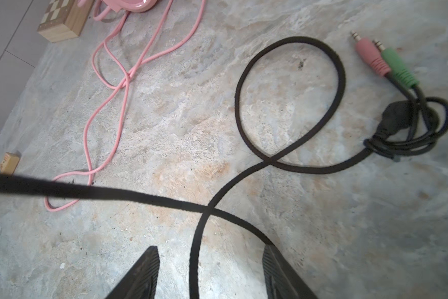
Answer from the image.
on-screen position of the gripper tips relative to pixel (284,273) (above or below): Above
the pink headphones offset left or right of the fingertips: Left by 0.118 meters
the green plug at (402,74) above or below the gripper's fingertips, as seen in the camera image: Above
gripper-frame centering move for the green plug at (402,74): Right by 0.135 meters, up by 0.082 meters
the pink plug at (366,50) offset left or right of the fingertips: Right by 0.124 meters
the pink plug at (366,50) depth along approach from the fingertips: 0.091 meters
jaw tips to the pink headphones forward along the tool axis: 0.274 meters
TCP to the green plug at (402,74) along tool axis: 0.068 meters
